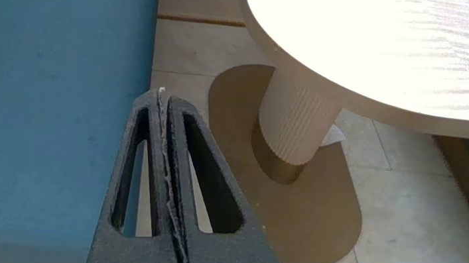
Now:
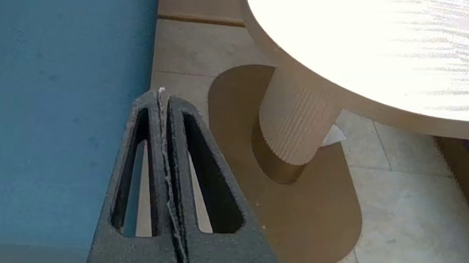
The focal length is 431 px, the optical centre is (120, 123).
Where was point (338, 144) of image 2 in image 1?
[338, 143]
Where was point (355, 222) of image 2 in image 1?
[355, 221]
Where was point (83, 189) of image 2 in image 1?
[83, 189]
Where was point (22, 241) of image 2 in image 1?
[23, 240]
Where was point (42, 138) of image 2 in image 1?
[42, 137]
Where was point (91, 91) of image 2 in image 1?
[91, 90]
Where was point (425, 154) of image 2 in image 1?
[425, 154]
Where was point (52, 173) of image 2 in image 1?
[52, 172]
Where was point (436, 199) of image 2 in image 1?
[435, 198]
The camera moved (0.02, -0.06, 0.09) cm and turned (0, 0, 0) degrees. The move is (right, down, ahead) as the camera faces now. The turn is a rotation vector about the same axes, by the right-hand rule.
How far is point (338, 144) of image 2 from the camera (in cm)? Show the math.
Same point in image 1: (338, 143)
Lens distortion: small
Without the rotation = (338, 143) rotated by (0, 0, 0) degrees = (338, 143)
Parallax in y = 143 − 144 = -1 px, too small to triangulate
Estimated depth ≈ 124.3 cm
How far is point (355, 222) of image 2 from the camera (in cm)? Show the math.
Same point in image 1: (355, 221)
Lens distortion: small
Without the rotation = (355, 221) rotated by (0, 0, 0) degrees = (355, 221)
Parallax in y = 221 − 222 = -1 px, too small to triangulate
Estimated depth ≈ 108.3 cm
